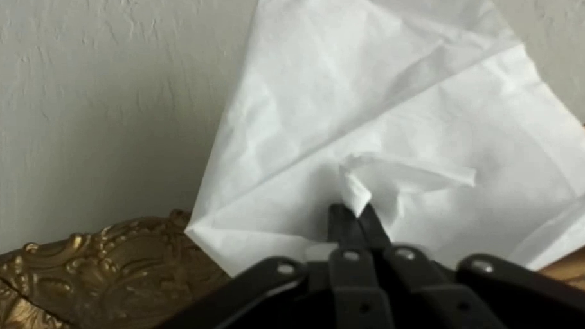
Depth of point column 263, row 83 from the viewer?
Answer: 0.179 meters
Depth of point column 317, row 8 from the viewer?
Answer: 0.188 meters
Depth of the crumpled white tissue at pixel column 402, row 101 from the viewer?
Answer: 0.177 meters
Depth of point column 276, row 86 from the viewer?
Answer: 0.179 meters
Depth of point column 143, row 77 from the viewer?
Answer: 0.264 meters
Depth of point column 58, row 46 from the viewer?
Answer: 0.276 meters
